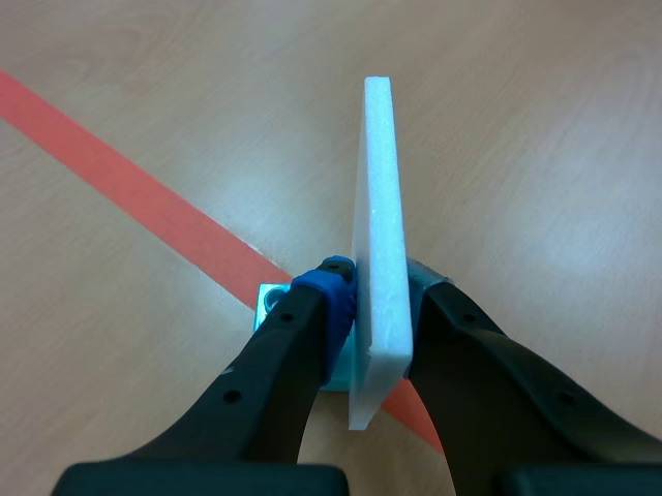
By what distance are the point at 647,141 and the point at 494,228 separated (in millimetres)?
95

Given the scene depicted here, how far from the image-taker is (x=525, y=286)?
154mm

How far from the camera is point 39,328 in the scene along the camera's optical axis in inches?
5.48

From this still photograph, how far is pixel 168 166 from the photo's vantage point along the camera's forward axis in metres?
0.17

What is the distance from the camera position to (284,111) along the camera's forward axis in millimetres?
187

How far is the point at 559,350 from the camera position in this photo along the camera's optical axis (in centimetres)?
14.4

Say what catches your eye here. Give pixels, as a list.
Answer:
- small cyan block [271,303]

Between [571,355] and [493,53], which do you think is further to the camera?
[493,53]

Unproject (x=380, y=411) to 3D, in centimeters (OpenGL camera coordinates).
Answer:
(1.5, -5.1, -13.3)

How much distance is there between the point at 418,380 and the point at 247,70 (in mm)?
166

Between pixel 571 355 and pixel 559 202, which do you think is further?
pixel 559 202

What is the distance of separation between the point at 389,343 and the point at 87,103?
0.18m

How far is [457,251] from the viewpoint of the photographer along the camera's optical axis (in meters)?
0.16

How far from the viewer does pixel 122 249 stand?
0.504 feet

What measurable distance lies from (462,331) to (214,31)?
20.3cm

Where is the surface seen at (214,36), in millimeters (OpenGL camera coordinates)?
(-62, 113, -208)

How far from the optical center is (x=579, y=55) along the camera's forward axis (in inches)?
8.40

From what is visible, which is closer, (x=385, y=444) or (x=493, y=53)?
(x=385, y=444)
